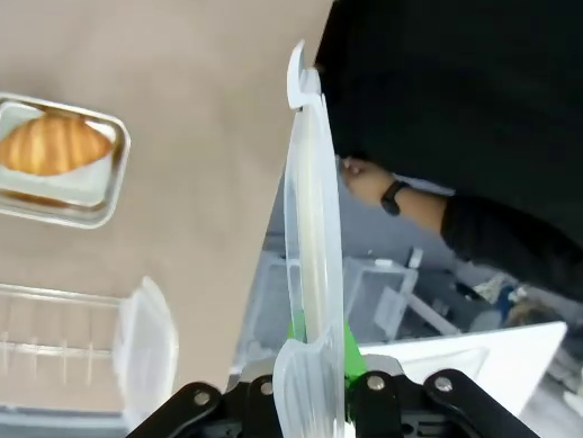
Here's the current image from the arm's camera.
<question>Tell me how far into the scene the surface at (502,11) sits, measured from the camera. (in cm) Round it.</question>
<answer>Approx. 39 cm.</answer>
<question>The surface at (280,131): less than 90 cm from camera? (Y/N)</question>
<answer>Y.</answer>
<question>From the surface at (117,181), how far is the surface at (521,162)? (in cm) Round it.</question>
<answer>Approx. 46 cm.</answer>
